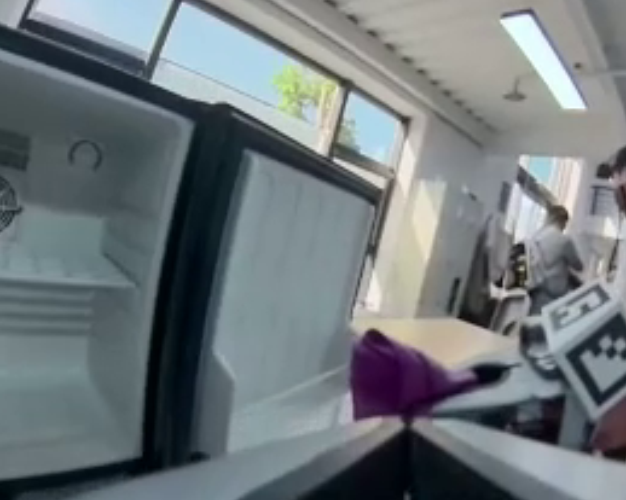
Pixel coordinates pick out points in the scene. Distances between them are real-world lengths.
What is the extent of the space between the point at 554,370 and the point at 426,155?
3.637m

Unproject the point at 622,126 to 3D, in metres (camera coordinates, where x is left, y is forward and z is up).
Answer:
(-2.597, 2.352, 1.099)

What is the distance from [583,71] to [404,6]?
140.3cm

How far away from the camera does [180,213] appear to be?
13.11 inches

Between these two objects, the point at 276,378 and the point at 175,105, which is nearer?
the point at 175,105

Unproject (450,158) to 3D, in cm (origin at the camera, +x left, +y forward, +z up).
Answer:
(-148.3, 374.8, 102.6)

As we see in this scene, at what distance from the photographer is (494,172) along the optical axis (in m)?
3.975

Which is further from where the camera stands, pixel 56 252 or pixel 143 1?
pixel 143 1

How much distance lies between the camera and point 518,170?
12.082 feet

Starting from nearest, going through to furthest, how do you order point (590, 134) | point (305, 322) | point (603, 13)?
1. point (305, 322)
2. point (603, 13)
3. point (590, 134)

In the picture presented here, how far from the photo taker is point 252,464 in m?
0.081

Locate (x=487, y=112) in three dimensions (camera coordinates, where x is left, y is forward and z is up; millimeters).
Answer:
(-1806, 3464, 1499)

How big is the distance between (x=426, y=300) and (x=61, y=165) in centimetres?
336.9

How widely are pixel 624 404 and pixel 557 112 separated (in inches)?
145.34

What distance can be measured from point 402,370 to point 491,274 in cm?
430.6

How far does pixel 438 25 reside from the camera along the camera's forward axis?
2.312m

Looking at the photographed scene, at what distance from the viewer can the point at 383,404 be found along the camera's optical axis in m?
0.284

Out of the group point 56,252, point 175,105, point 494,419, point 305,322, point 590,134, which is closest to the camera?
point 494,419

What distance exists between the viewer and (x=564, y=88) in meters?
1.961

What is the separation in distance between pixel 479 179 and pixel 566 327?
4.350m

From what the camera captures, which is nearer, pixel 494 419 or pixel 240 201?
pixel 494 419

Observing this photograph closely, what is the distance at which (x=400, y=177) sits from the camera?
3674 mm

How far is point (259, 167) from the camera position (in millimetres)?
420
